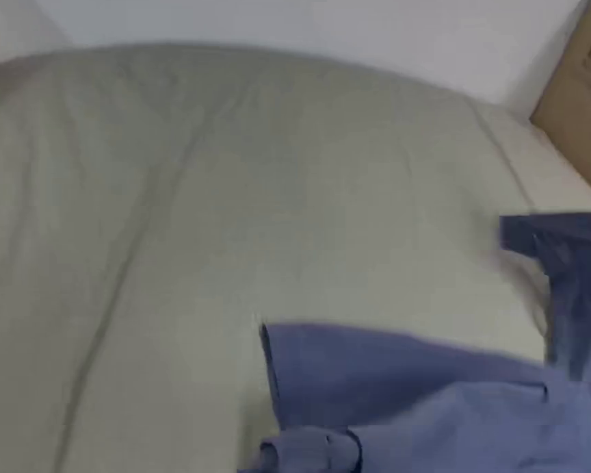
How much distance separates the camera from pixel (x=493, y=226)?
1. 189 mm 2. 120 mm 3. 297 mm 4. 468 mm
4
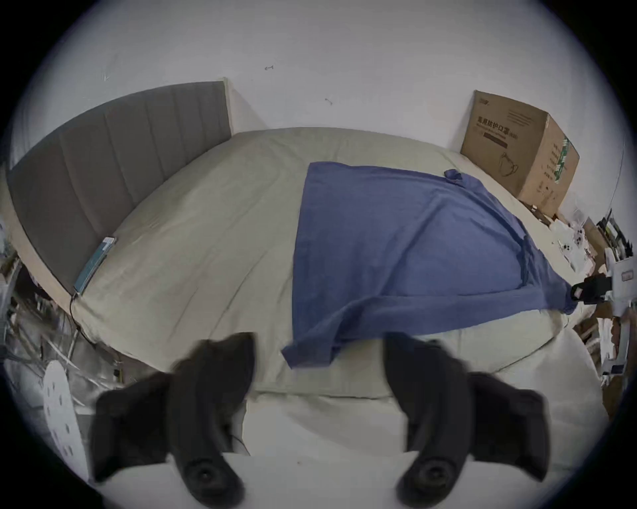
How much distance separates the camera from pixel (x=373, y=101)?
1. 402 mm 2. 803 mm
2
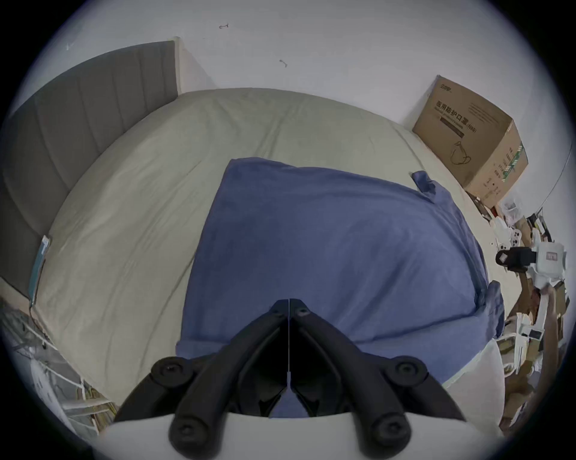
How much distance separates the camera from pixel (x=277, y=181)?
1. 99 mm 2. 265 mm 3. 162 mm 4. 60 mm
2
